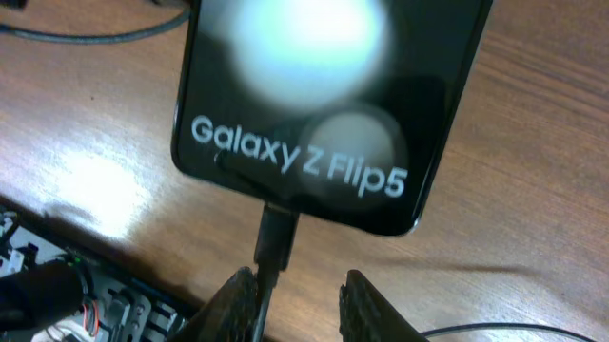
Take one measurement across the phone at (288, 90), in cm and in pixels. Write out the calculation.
Real size ≈ 6.5 cm
Edges: (183, 71), (451, 120)
Size in the image = sqrt((451 - 183)^2 + (120 - 71)^2) = 272 px
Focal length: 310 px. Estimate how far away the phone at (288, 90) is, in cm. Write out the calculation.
Depth = focal length * real size / size in the image = 310 * 6.5 / 272 = 7.4 cm
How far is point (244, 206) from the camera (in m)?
0.319
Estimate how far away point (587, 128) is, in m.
0.256
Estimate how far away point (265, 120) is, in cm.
7.7
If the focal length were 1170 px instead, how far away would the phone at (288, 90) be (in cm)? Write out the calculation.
Depth = focal length * real size / size in the image = 1170 * 6.5 / 272 = 28.0 cm
